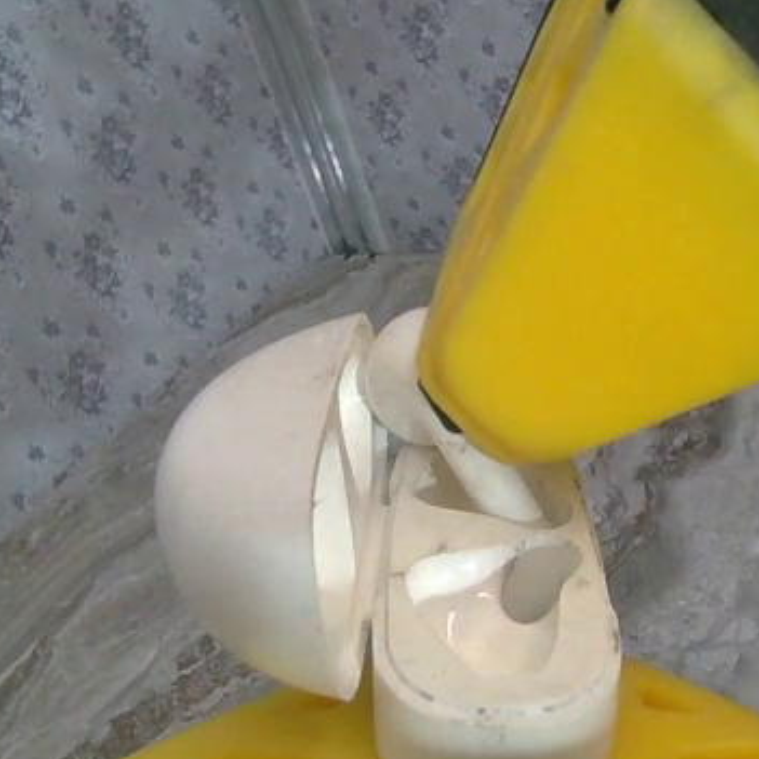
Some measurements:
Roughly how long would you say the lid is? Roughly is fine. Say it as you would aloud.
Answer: Three centimetres.
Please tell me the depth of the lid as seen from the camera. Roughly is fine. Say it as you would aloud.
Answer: Seven centimetres.
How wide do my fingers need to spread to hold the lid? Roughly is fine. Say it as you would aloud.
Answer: Two centimetres.
